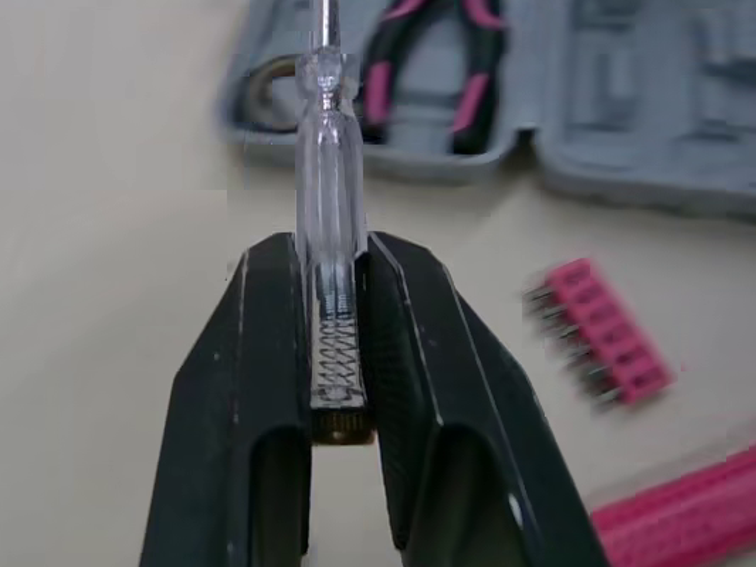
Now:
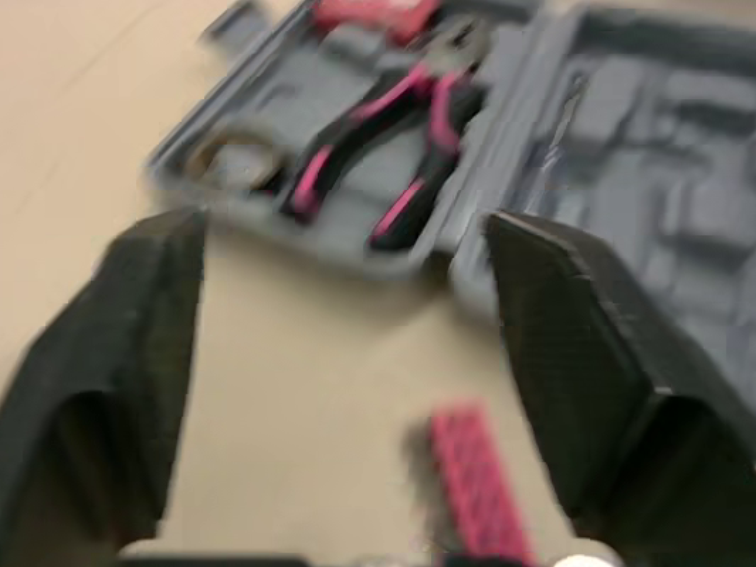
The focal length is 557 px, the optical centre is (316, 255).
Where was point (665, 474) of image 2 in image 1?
on the gripper
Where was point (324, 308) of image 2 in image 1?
[424, 208]
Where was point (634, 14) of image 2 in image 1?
out of view
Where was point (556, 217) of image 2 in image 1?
[609, 73]
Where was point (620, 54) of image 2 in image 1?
out of view
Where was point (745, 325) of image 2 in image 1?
out of view
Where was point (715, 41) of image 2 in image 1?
out of view
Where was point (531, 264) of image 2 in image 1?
on the gripper
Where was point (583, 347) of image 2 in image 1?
on the gripper
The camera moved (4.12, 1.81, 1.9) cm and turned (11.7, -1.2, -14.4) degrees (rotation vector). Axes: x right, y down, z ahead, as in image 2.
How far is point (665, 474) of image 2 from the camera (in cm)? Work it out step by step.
Match in image 1: it moves with the camera, so can't triangulate
Depth by eye ≈ 6.2 cm
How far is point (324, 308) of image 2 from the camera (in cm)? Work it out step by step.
Match in image 1: (424, 208)
Lens distortion: small
With the camera's turn undone = (424, 208) rotated by (-11.7, 1.2, 14.4) degrees = (431, 351)
Disparity in x = 431 - 324 = 107 px
Pixels from centre = 431 - 316 = 115 px
Depth = (focal length × move right - pixels from centre × move ahead) / disparity = (557 × 4.12 - 115 × 1.9) / 107 = (2294.84 - 218.5) / 107 = 2076.34 / 107 = 19.4 cm
